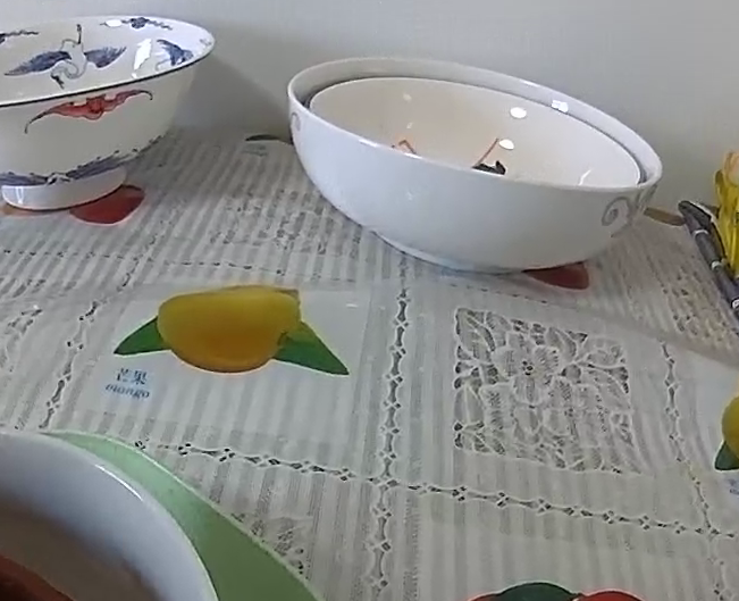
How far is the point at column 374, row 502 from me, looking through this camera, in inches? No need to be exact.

9 in

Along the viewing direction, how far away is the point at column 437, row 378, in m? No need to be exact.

0.27 m

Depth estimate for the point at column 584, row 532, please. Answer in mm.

221 mm

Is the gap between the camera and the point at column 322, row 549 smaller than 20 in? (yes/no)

Yes

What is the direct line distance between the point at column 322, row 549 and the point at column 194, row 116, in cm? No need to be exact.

36 cm

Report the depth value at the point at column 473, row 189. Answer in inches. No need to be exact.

11 in

